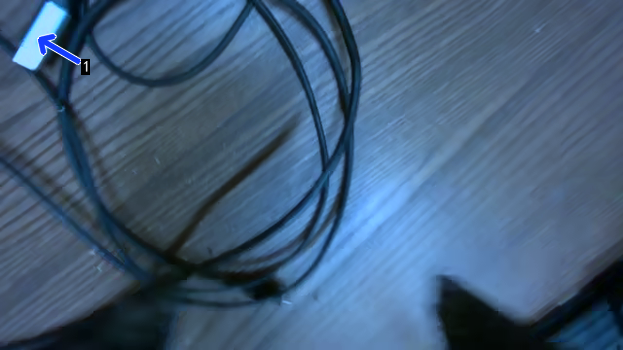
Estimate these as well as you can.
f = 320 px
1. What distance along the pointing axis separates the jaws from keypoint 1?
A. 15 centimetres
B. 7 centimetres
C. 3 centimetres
B. 7 centimetres
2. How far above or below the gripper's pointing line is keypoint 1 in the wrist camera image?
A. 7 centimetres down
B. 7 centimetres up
B. 7 centimetres up
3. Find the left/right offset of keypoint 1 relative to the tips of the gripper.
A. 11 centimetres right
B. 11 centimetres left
B. 11 centimetres left
